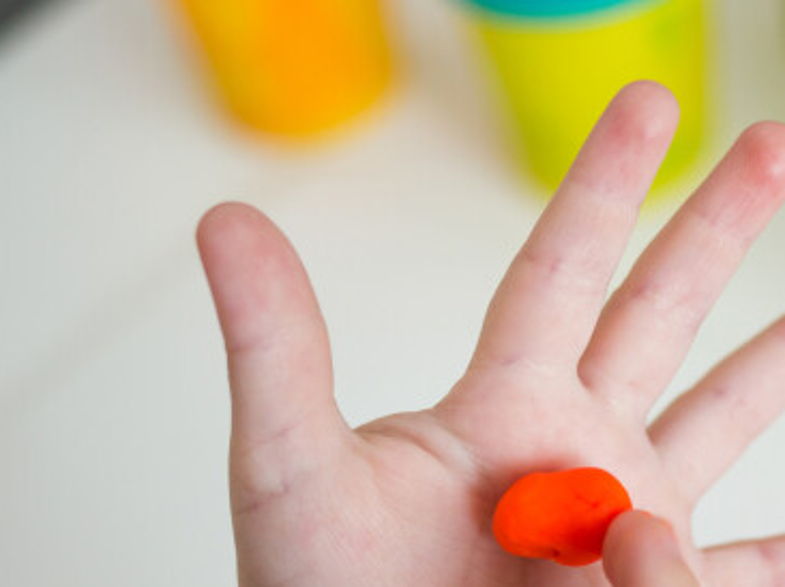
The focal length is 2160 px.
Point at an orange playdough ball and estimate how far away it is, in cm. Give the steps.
Pixel: (558, 515)
Edges: (492, 530), (631, 502)
Size in the image = √((631 − 492)² + (530 − 502)²) = 142 px
Physical size ≈ 2.2 cm
Distance from the camera = focal length × physical size ÷ size in the image = 2160 × 2.2 ÷ 142 = 33.5 cm
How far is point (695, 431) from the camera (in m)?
0.388
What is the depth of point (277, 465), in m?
0.322
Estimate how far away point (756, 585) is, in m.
0.379
